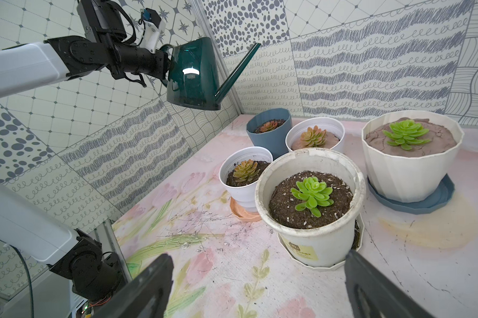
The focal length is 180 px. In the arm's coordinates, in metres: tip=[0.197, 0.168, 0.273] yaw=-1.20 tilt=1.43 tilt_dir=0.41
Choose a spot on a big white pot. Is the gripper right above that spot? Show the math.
Big white pot: pixel (315, 240)
Spot straight below the gripper: below the image
Error right in the image ≈ 0.035 m
Error up in the image ≈ 0.090 m
Image right, in the arm's axes = (cos(yaw), sin(yaw)) = (cos(-1.20), sin(-1.20)) = (0.362, -0.932)
Image up, in the arm's axes = (-sin(yaw), cos(yaw)) = (0.932, 0.362)
Move = error right × image right + error up × image up = 0.035 × (0.362, -0.932) + 0.090 × (0.932, 0.362) = (0.097, 0.000) m
Target = tip + move = (0.197, 0.168) + (0.097, 0.000) = (0.294, 0.168) m
Distance to move = √(0.097² + 0.000²) = 0.097 m
Lined up (within 0.02 m)? 0.097 ≥ 0.02, so no
